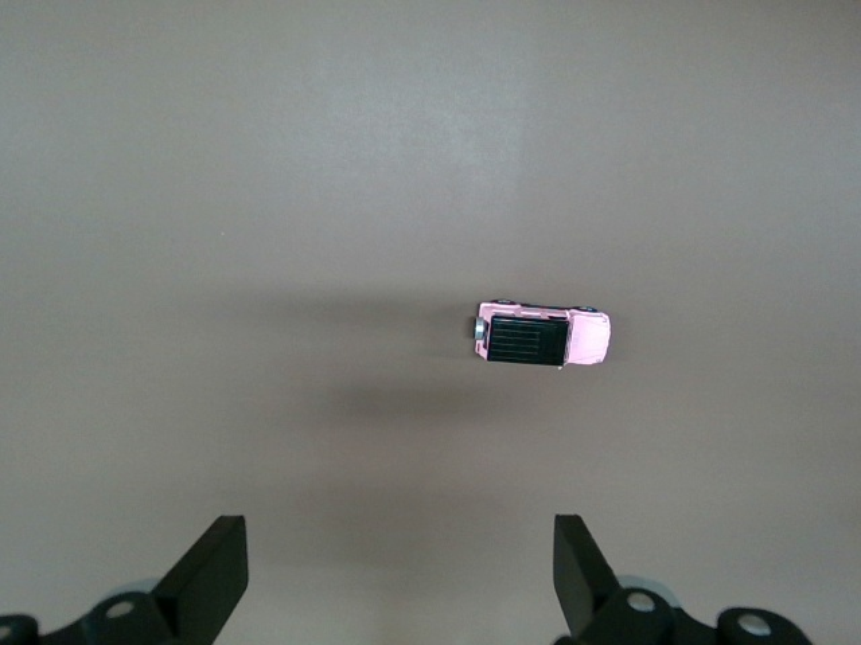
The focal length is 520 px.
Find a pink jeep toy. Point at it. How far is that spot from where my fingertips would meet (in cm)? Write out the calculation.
Where the fingertips would meet: at (401, 525), depth ~ 16.4 cm
Pink jeep toy: at (515, 332), depth ~ 46.1 cm
Ahead = object depth - fingertip depth = 46.1 - 16.4 = 29.7 cm
Right of the fingertips ~ 8.2 cm
Down from the fingertips ~ -5.8 cm
Distance = sqrt(ahead**2 + right**2 + down**2) = sqrt(29.7**2 + 8.2**2 + (-5.8)**2) = 31.4 cm
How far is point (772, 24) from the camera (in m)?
0.45
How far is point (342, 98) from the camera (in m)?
0.46
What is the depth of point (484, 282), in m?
0.50
